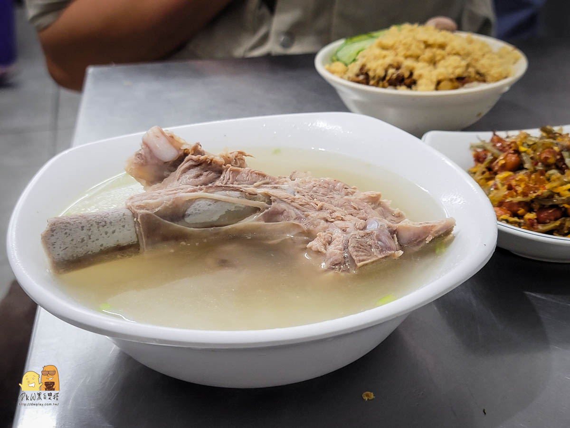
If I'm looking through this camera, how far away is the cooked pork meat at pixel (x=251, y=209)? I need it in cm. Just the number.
33.9
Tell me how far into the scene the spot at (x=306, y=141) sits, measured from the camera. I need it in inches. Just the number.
16.1
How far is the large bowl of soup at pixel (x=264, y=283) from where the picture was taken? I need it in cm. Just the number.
31.9
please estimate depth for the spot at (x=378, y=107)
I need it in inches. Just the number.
18.6
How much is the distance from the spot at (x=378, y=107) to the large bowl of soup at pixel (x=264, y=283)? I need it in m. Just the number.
0.190
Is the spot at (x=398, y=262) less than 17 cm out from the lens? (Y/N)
N
